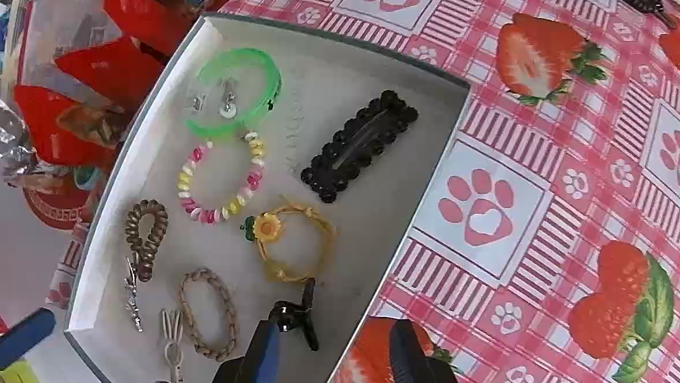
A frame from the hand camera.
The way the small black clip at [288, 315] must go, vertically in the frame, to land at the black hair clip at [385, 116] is up.
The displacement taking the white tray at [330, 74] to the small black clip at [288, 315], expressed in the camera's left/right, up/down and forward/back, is 2.5 cm left, 15.8 cm down and 1.3 cm back.
